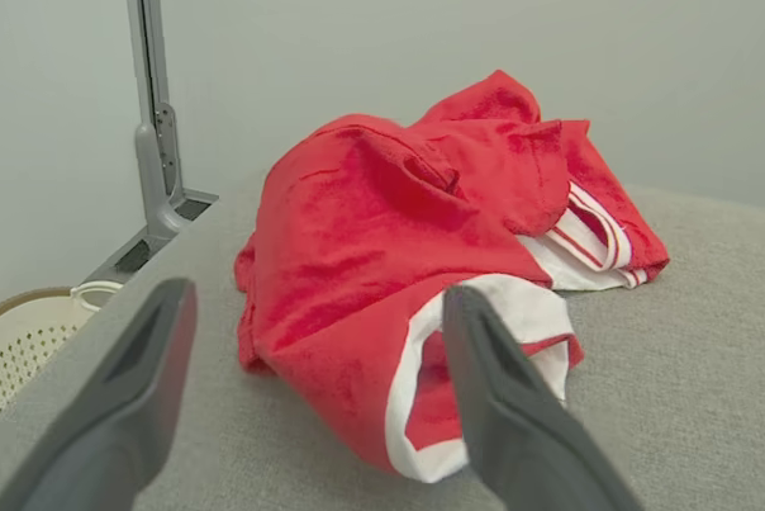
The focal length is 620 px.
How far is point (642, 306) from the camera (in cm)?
36.3
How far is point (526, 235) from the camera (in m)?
0.343
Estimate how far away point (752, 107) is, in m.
0.761
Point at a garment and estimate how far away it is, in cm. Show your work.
Position in the image: (471, 197)
Edges: (293, 148), (572, 366)
Apparent size = sqrt((572 - 293)^2 + (366 - 148)^2) = 354 px
Physical size ≈ 17.0 cm
Depth = focal length * physical size / apparent size = 620 * 17.0 / 354 = 29.8 cm
